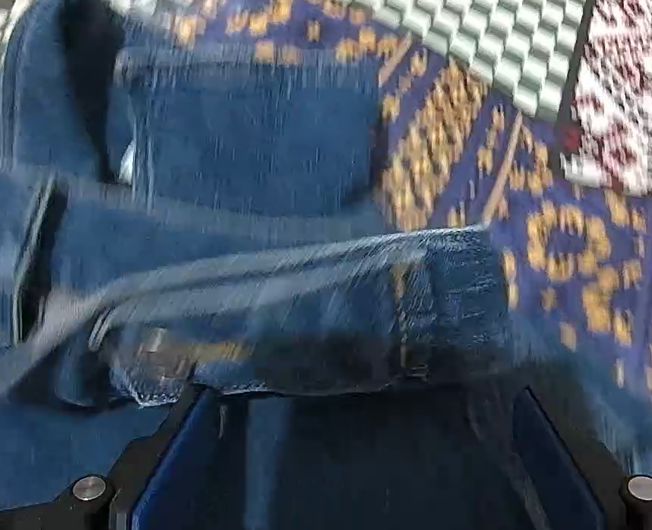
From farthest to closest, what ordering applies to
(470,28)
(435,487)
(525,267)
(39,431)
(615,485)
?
(470,28) > (525,267) > (39,431) > (435,487) > (615,485)

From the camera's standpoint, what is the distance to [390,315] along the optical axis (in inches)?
5.11

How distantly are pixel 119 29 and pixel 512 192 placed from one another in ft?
0.64

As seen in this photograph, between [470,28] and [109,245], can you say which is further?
[470,28]

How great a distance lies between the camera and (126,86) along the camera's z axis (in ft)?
0.57

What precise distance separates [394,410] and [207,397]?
0.06 meters

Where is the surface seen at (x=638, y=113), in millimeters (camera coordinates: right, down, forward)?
(185, -93, 226)

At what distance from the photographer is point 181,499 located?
8.5 centimetres

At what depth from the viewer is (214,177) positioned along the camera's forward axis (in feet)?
0.56

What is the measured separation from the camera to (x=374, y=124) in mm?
165

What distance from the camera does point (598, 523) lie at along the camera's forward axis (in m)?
0.06

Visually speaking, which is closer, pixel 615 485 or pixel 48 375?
pixel 615 485

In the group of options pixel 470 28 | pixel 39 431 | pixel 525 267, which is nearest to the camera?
pixel 39 431

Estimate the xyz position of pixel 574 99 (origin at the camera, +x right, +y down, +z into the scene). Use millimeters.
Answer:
(142, -97, 232)

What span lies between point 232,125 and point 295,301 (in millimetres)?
76

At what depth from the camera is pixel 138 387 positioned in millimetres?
141

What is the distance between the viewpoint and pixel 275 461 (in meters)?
0.13

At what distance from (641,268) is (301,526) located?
0.519 ft

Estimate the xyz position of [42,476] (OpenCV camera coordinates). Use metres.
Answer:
(-0.103, 0.074, 0.133)

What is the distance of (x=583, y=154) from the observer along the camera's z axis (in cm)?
21.6

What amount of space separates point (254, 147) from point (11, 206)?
104 mm

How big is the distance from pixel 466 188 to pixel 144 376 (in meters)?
0.15
